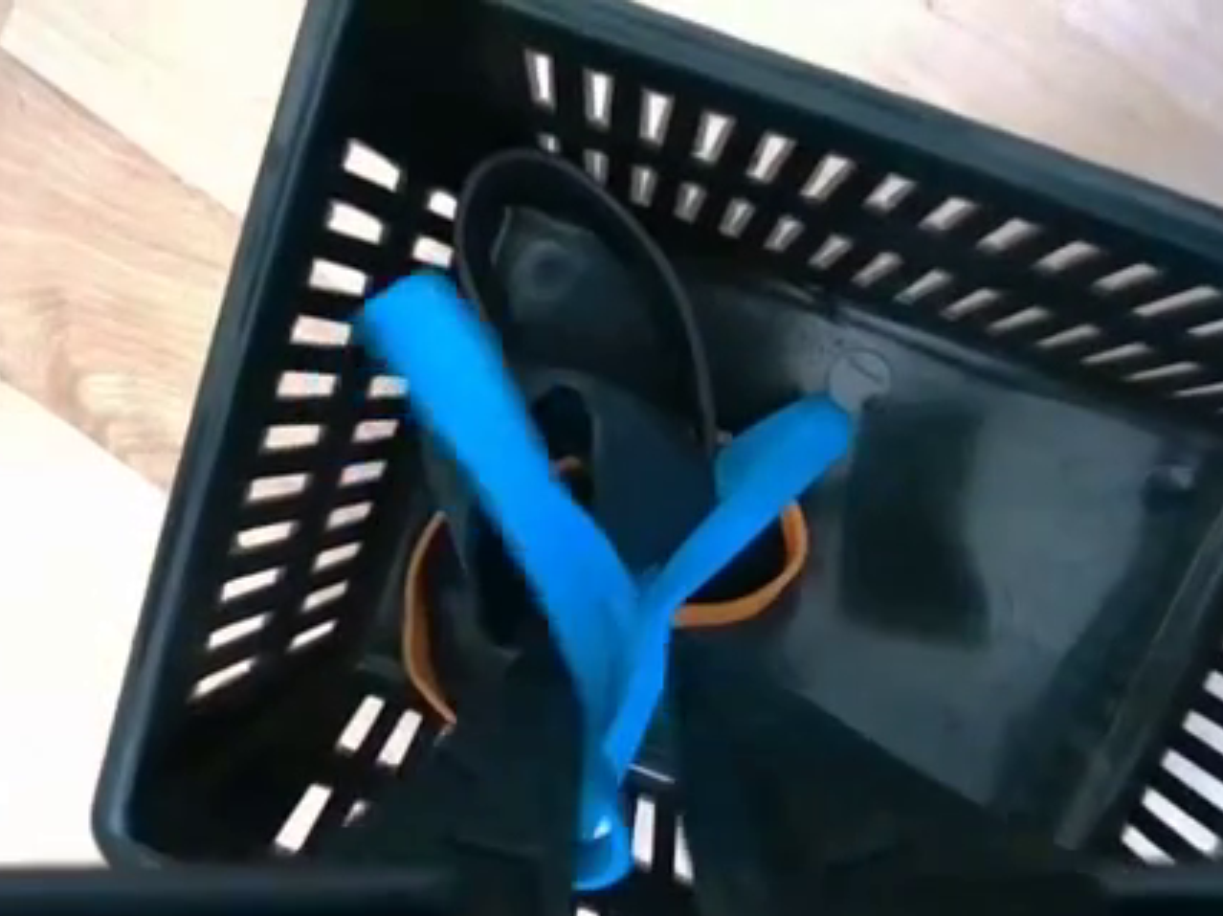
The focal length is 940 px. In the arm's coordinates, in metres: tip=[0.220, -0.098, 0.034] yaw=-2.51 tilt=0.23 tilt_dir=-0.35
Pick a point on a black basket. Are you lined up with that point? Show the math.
Black basket: at (1132, 618)
Spot straight below the gripper: (634, 669)
Offset right in the picture ≈ 0.076 m
Offset up in the picture ≈ -0.005 m (measured in the arm's xy plane; from this camera angle, the point appears above the landing spot)
Picture right, in the arm's axes = (cos(yaw), sin(yaw)) = (cos(-2.51), sin(-2.51)) = (-0.807, -0.590)
Picture up, in the arm's axes = (-sin(yaw), cos(yaw)) = (0.590, -0.807)
Move = offset right * picture right + offset up * picture up = 0.076 * (-0.807, -0.590) + (-0.005) * (0.590, -0.807) = (-0.064, -0.041) m
Goal = tip + move = (0.220, -0.098) + (-0.064, -0.041) = (0.156, -0.139) m
Distance to move = sqrt((-0.064)^2 + (-0.041)^2) = 0.076 m
Lined up (within 0.02 m)? 0.076 >= 0.02, so no
